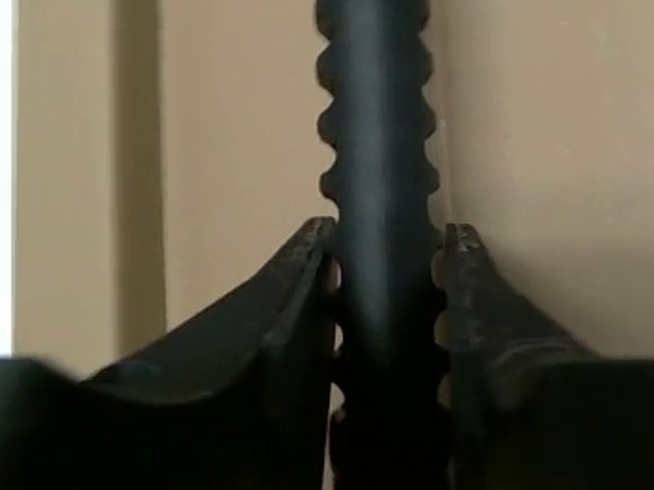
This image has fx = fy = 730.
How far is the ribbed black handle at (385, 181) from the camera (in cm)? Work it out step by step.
Real size ≈ 2.0 cm
Edges: (321, 184), (436, 180)
Apparent size = √((436 − 321)² + (184 − 180)²) = 115 px
Depth = focal length × real size / apparent size = 730 × 2.0 / 115 = 12.7 cm
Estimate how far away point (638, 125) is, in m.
0.150
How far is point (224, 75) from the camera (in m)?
0.196
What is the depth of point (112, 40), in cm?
18.8
